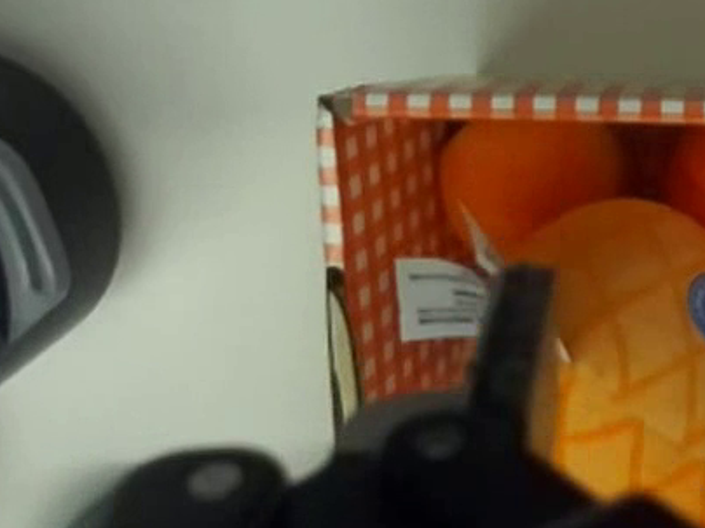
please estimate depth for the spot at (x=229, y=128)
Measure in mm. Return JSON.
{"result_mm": 447}

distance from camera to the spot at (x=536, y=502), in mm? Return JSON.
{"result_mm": 106}

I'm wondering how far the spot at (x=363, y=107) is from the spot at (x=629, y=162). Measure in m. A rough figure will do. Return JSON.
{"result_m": 0.11}

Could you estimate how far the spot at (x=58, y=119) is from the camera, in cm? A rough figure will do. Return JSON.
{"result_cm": 43}

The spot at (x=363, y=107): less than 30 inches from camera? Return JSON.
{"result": true}

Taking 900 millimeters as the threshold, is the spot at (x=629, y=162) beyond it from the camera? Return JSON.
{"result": false}

